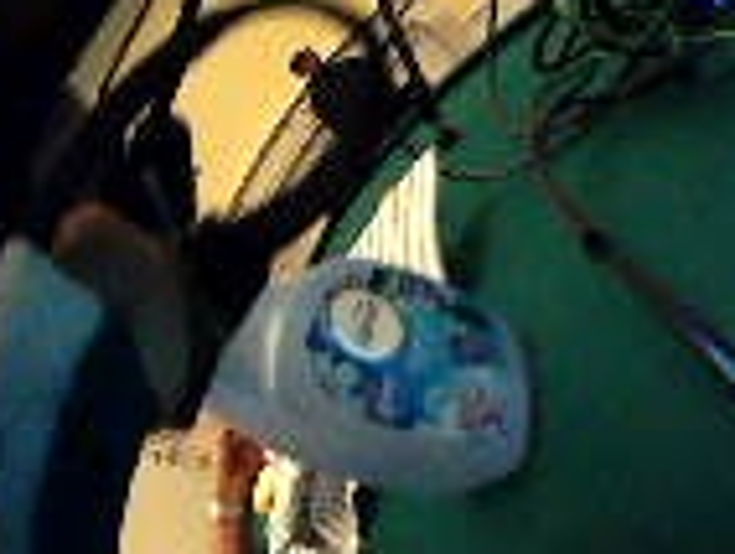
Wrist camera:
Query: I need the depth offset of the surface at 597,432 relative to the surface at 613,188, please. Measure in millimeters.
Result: -71 millimetres
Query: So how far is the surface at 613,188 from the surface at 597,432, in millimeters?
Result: 146 millimetres
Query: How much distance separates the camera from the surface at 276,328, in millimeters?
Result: 147 millimetres
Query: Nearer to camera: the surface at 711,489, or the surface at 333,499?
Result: the surface at 711,489
